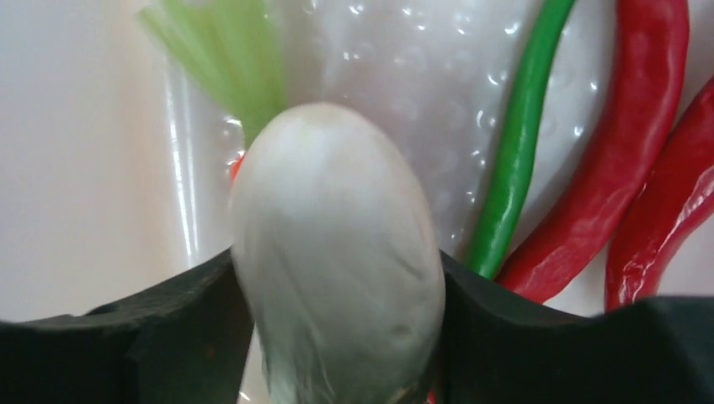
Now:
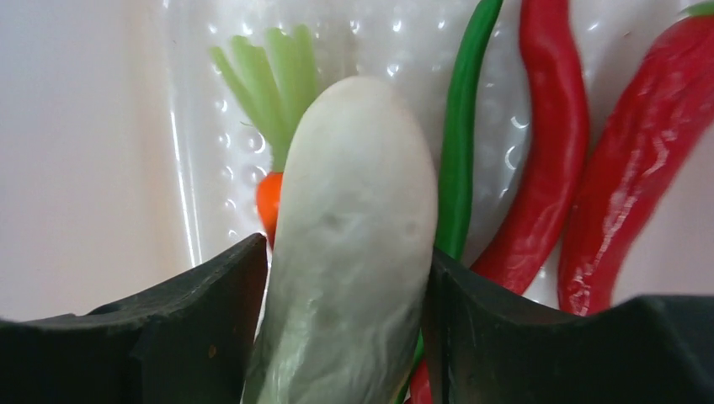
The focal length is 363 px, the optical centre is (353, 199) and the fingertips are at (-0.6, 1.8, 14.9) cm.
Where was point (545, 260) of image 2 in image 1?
[603, 242]
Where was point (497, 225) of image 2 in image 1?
[556, 196]
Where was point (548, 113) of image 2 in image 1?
[638, 83]
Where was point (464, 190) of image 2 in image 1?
[525, 167]
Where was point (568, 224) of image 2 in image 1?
[633, 202]
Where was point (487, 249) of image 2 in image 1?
[542, 224]
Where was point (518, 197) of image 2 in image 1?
[581, 175]
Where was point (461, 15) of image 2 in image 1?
out of view
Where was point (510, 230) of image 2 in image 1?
[571, 209]
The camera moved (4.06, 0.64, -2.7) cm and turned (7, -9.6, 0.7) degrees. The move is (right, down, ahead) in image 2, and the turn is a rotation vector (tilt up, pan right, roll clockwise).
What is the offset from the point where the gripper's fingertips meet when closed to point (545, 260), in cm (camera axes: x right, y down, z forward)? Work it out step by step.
In image 1: (603, 242)
Lens distortion: small
Corrected for the turn = (603, 242) rotated by (-7, 9.6, -0.7) degrees = (714, 294)
Disparity in x = 714 - 545 = 169 px
Pixels from centre = 714 - 353 = 361 px
Depth = (focal length · move right - pixels from centre · move ahead) / disparity = (363 · 4.06 - 361 · (-2.7)) / 169 = (1473.78 - (-974.7)) / 169 = 2448.48 / 169 = 14.5 cm
Right of the camera = (x - centre x) · depth / focal length = (545 - 353) · 14.5 / 363 = 7.7 cm
Down from the camera = (y - centre y) · depth / focal length = (260 - 199) · 14.5 / 363 = 2.4 cm
Offset = (right, down, depth) - fingertips = (7.7, 2.4, 14.5) - (-0.6, 1.8, 14.9) = (8.3, 0.6, -0.4) cm
Would closing now pinch that exact spot? no
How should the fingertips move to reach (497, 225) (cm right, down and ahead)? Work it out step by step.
In image 1: (556, 196)
Lens distortion: small
Corrected for the turn = (556, 196) rotated by (-7, 9.6, -0.7) degrees = (647, 240)
Disparity in x = 647 - 497 = 150 px
Pixels from centre = 647 - 353 = 294 px
Depth = (focal length · move right - pixels from centre · move ahead) / disparity = (363 · 4.06 - 294 · (-2.7)) / 150 = (1473.78 - (-793.8)) / 150 = 2267.58 / 150 = 15.1 cm
Right of the camera = (x - centre x) · depth / focal length = (497 - 353) · 15.1 / 363 = 6.0 cm
Down from the camera = (y - centre y) · depth / focal length = (225 - 199) · 15.1 / 363 = 1.1 cm
Offset = (right, down, depth) - fingertips = (6.0, 1.1, 15.1) - (-0.6, 1.8, 14.9) = (6.6, -0.7, 0.2) cm
Would closing now pinch that exact spot? no
